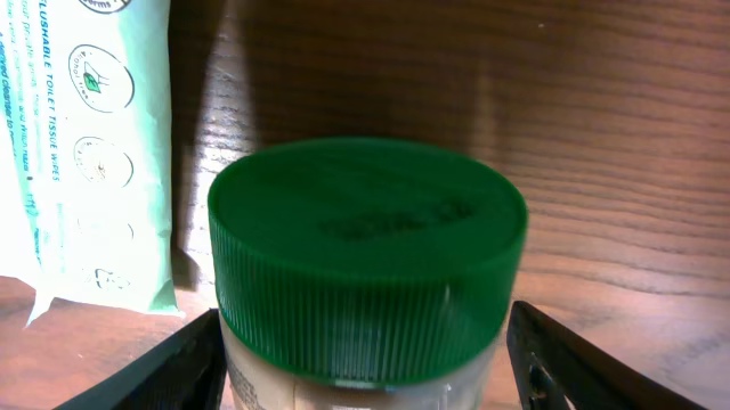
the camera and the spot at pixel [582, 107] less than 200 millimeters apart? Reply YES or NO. YES
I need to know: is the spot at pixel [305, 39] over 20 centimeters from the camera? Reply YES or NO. NO
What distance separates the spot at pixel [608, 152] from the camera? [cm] 12.0 centimeters
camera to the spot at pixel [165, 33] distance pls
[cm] 7.2 centimeters
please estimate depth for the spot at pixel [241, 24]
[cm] 9.4 centimeters
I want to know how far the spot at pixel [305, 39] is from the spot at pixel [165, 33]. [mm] 36 millimeters
